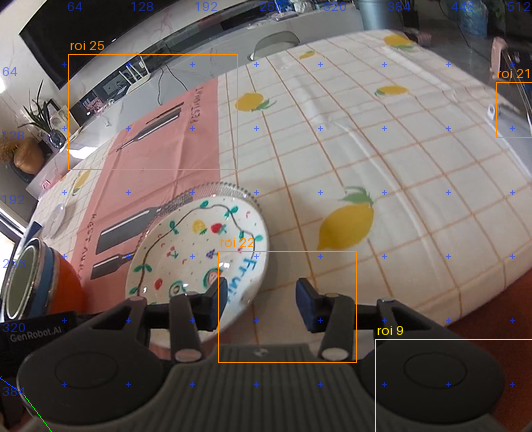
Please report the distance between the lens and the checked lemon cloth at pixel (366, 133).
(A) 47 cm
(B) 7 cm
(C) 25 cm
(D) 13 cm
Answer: C
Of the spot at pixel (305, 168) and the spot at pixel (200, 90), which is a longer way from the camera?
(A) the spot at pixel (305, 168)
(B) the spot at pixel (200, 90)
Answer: B
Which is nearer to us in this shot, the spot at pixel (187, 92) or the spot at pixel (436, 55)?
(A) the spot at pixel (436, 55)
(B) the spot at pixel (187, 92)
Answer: A
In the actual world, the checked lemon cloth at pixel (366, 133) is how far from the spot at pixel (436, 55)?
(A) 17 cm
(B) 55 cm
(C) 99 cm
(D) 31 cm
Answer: D
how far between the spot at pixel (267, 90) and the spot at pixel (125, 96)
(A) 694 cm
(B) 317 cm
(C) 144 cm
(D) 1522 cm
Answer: C
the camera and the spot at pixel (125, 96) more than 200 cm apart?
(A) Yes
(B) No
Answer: B
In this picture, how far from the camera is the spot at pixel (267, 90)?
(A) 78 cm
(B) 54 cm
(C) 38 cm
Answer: C
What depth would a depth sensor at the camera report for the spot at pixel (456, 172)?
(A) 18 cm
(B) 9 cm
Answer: A
